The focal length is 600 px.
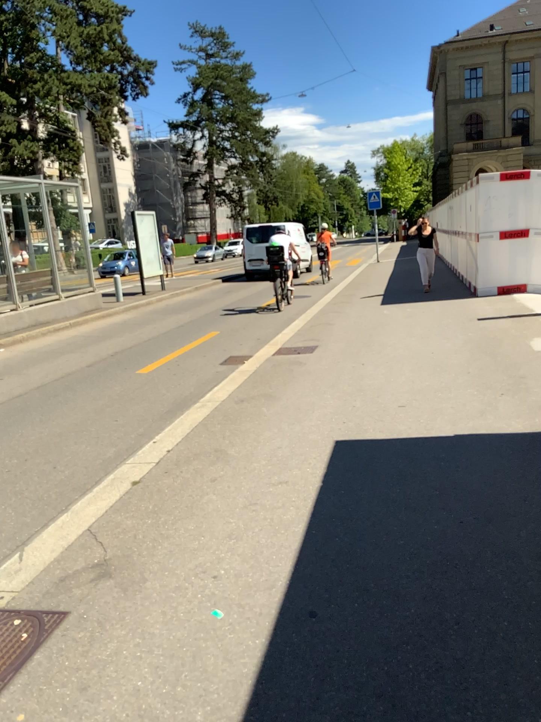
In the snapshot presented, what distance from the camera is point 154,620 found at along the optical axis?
2.31m

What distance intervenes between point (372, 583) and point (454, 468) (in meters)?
1.27

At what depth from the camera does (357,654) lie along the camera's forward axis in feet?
6.64

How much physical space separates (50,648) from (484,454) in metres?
2.61

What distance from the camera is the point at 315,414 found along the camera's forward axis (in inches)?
186

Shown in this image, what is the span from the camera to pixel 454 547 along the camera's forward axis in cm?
263

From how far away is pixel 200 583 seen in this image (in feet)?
8.32

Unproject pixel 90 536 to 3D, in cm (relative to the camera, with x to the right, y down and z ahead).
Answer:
(-93, 91, 307)

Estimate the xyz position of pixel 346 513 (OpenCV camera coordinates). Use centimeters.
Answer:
(38, 78, 303)

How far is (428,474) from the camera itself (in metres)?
3.41

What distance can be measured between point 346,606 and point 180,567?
31.5 inches

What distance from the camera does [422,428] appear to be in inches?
166

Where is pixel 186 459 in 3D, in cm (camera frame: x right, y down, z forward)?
(-57, 67, 398)

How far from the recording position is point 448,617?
217cm

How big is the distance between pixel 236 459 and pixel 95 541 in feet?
3.77

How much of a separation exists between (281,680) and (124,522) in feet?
4.91

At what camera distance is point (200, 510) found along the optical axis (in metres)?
3.22
